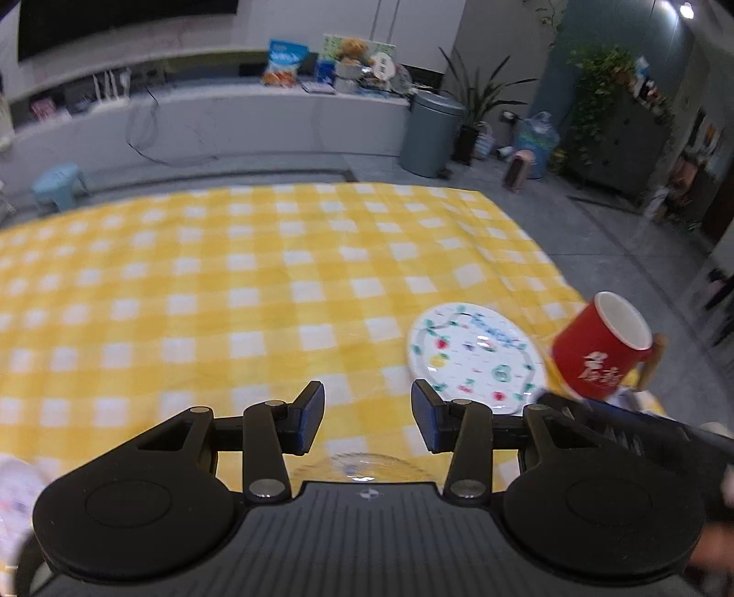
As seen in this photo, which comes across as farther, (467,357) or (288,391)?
(467,357)

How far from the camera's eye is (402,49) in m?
1.45

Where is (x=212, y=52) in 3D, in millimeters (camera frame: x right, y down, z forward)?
(-747, -1219, 1180)

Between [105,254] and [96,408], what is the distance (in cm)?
20.4

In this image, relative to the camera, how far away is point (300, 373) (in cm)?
27.6

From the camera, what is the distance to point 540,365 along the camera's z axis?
0.32 m

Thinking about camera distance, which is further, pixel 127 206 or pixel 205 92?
pixel 205 92

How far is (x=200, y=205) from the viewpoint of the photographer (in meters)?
0.41

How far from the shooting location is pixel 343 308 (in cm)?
33.5

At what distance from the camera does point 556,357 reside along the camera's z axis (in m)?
0.32

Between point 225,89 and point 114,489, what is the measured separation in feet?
5.53

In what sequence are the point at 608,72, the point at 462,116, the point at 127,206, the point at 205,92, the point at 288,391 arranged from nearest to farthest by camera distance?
the point at 288,391
the point at 127,206
the point at 205,92
the point at 462,116
the point at 608,72

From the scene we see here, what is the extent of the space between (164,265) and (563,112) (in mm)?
2712

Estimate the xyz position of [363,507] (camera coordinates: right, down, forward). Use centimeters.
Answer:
(-0.1, 3.6, 5.4)

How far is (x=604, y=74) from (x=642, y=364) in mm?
2510

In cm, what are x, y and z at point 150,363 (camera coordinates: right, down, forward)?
(-18.5, 4.9, 24.6)

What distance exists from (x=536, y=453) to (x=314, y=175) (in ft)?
4.82

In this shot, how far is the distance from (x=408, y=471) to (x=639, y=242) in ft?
8.55

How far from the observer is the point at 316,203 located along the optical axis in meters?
0.46

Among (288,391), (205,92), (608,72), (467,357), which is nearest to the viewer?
(288,391)

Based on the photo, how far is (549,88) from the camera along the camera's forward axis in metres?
1.77

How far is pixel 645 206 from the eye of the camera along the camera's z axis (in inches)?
97.07
